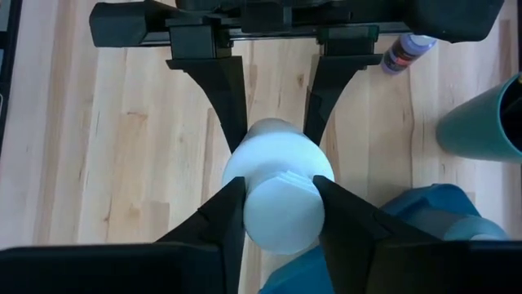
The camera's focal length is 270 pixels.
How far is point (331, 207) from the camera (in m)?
0.086
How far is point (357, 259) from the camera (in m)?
0.070
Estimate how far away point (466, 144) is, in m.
0.278
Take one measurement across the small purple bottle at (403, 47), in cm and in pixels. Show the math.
Physical size ≈ 3.1 cm
Edge pixels: (397, 39), (414, 60)
Apparent size = √((414 - 397)² + (60 - 39)²) = 27 px
